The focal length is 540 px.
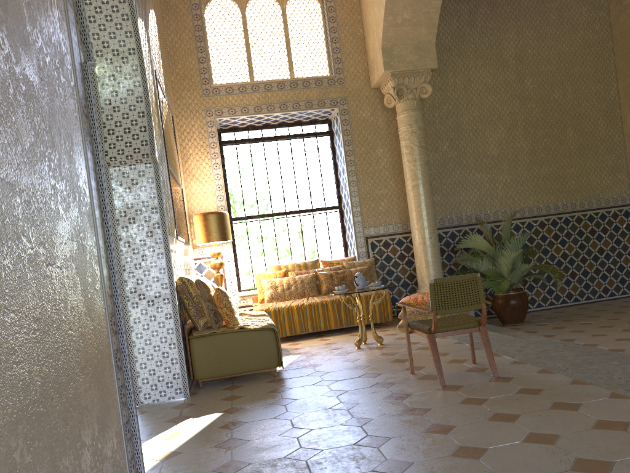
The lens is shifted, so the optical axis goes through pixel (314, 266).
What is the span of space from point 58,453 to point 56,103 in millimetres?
1807

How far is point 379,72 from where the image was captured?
468 inches

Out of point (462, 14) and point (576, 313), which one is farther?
point (462, 14)

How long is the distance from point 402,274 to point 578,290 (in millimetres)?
4514

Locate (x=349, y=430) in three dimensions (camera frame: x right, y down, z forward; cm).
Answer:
(31, 150, 500)

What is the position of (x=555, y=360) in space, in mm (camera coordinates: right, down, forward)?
(2940, 1142, 6649)

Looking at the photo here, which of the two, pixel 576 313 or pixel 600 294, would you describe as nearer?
pixel 576 313

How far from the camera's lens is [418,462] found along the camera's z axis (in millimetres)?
4070

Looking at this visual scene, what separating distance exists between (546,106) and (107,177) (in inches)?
426

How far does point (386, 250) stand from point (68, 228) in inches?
405

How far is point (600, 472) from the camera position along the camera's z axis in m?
3.53

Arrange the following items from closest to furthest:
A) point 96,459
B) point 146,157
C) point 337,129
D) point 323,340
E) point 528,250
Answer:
point 96,459 < point 146,157 < point 323,340 < point 528,250 < point 337,129

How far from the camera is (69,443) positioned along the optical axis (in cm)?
242

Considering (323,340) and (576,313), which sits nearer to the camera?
(323,340)

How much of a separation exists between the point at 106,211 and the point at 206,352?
4.17 meters

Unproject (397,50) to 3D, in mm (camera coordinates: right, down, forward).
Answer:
(1764, -4615, 11610)

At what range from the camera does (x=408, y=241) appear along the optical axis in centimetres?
1279

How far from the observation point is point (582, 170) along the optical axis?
13452 mm

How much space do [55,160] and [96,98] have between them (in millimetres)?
4710

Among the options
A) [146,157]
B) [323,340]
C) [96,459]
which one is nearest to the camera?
[96,459]

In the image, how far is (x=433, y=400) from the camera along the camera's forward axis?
5.62 meters

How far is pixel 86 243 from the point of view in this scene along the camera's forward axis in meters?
3.15

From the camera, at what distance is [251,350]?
7.63m
